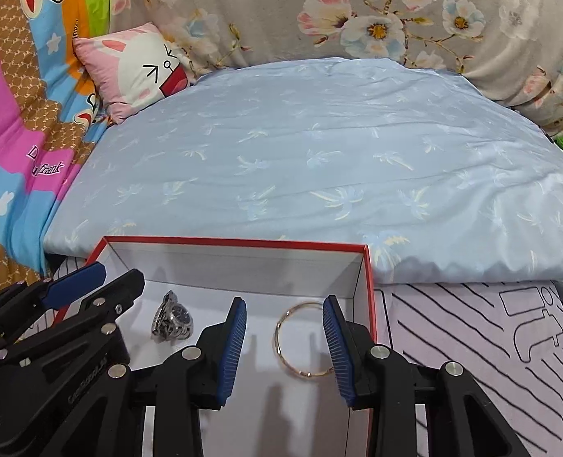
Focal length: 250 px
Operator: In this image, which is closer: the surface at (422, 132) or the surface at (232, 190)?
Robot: surface at (232, 190)
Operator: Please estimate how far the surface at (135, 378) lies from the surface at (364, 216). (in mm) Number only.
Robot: 206
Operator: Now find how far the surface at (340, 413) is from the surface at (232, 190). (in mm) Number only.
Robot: 232
